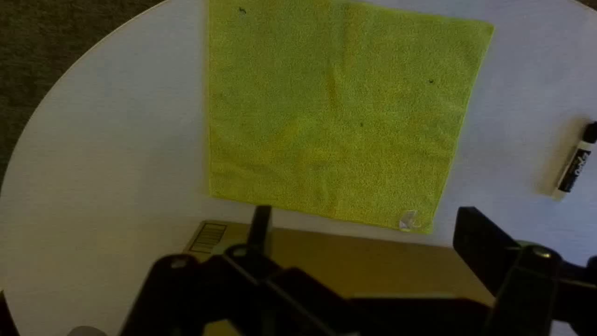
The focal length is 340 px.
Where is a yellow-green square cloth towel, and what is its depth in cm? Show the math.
Location: (343, 76)
Opposite edges: (208, 89), (459, 128)
Apparent span = √((459 − 208)² + (128 − 89)²) = 254 px
Physical span ≈ 36.4 cm
Depth = focal length × physical span ÷ apparent span = 340 × 36.4 ÷ 254 = 48.7 cm
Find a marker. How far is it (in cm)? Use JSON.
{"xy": [575, 166], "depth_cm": 49.0}
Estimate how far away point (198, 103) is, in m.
0.50
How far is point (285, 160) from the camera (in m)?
0.53
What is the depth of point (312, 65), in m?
0.47
